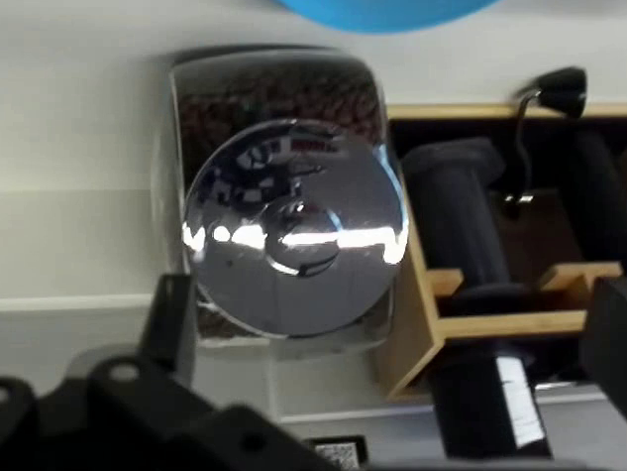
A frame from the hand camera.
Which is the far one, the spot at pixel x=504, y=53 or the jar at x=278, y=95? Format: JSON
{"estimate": "spot at pixel x=504, y=53"}
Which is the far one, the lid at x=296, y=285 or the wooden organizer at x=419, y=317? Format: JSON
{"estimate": "wooden organizer"}
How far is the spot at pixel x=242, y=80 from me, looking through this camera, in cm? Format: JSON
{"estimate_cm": 43.4}
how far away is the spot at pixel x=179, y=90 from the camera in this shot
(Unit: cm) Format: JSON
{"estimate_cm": 42.6}
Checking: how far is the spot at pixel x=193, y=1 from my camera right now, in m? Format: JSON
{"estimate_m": 0.447}
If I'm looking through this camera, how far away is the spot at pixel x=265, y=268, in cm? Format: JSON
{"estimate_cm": 39.6}
